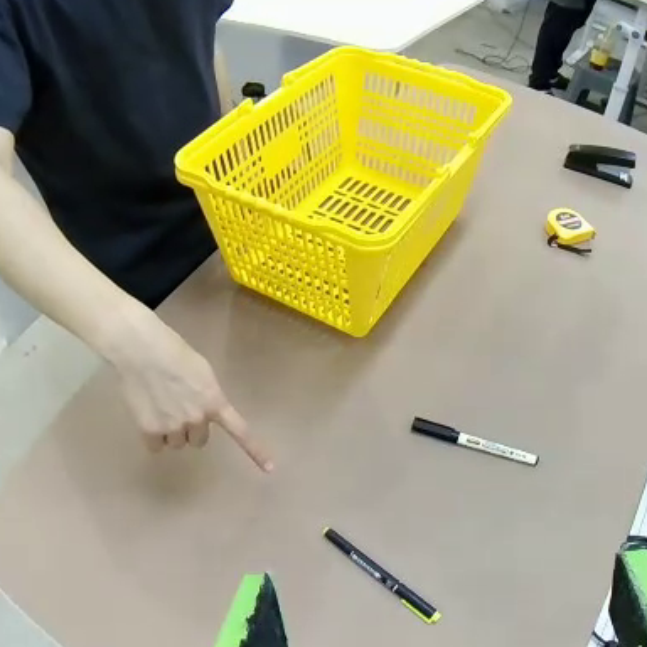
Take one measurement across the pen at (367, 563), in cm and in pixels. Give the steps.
Real span ≈ 13.3 cm
Opposite edges: (326, 529), (436, 620)
Span in the image = √((436 − 326)² + (620 − 529)²) = 143 px
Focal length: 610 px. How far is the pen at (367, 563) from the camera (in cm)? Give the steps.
Distance = focal length × real span ÷ span in the image = 610 × 13.3 ÷ 143 = 56.7 cm
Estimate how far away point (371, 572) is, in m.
0.545
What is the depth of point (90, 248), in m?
0.786
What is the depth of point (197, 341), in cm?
67.7
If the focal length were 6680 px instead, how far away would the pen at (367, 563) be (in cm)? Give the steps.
Distance = focal length × real span ÷ span in the image = 6680 × 13.3 ÷ 143 = 621.3 cm
